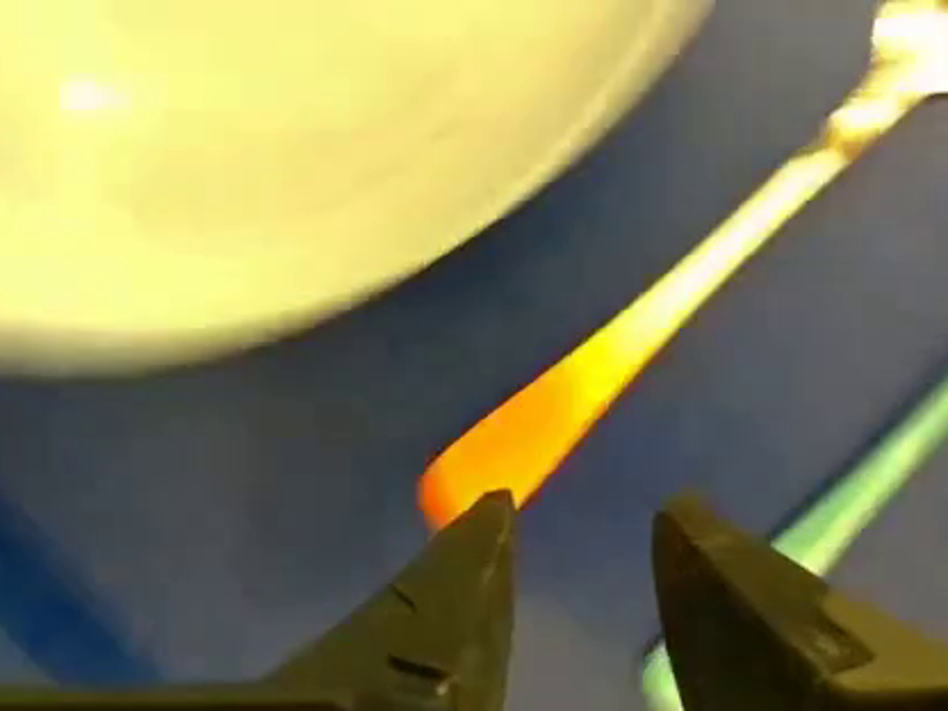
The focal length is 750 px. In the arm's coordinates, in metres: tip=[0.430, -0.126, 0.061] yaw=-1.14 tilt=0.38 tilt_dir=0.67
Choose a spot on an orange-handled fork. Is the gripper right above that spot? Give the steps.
Orange-handled fork: at (579, 399)
Spot straight below the gripper: (599, 494)
Offset right in the image ≈ -0.005 m
Offset up in the image ≈ 0.021 m
Image right, in the arm's axes = (cos(yaw), sin(yaw)) = (cos(-1.14), sin(-1.14)) = (0.418, -0.909)
Image up, in the arm's axes = (-sin(yaw), cos(yaw)) = (0.909, 0.418)
Move = offset right * image right + offset up * image up = -0.005 * (0.418, -0.909) + 0.021 * (0.909, 0.418) = (0.017, 0.013) m
Target = tip + move = (0.430, -0.126) + (0.017, 0.013) = (0.447, -0.113) m
Length of the move = sqrt(0.017^2 + 0.013^2) = 0.021 m
Lined up (within 0.02 m)? 0.021 >= 0.02, so no
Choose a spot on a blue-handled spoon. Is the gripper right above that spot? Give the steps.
Blue-handled spoon: at (899, 456)
Spot straight below the gripper: (599, 494)
Offset right in the image ≈ 0.064 m
Offset up in the image ≈ 0.009 m
Image right, in the arm's axes = (cos(yaw), sin(yaw)) = (cos(-1.14), sin(-1.14)) = (0.418, -0.909)
Image up, in the arm's axes = (-sin(yaw), cos(yaw)) = (0.909, 0.418)
Move = offset right * image right + offset up * image up = 0.064 * (0.418, -0.909) + 0.009 * (0.909, 0.418) = (0.035, -0.054) m
Target = tip + move = (0.430, -0.126) + (0.035, -0.054) = (0.465, -0.180) m
Length of the move = sqrt(0.035^2 + (-0.054)^2) = 0.064 m
Lined up (within 0.02 m)? 0.064 >= 0.02, so no
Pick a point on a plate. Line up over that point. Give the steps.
Plate: at (215, 158)
Spot straight below the gripper: (599, 494)
Offset right in the image ≈ -0.086 m
Offset up in the image ≈ 0.075 m
Image right, in the arm's axes = (cos(yaw), sin(yaw)) = (cos(-1.14), sin(-1.14)) = (0.418, -0.909)
Image up, in the arm's axes = (-sin(yaw), cos(yaw)) = (0.909, 0.418)
Move = offset right * image right + offset up * image up = -0.086 * (0.418, -0.909) + 0.075 * (0.909, 0.418) = (0.032, 0.110) m
Target = tip + move = (0.430, -0.126) + (0.032, 0.110) = (0.462, -0.016) m
Length of the move = sqrt(0.032^2 + 0.110^2) = 0.115 m
Lined up before moving (within 0.02 m)? 0.115 >= 0.02, so no
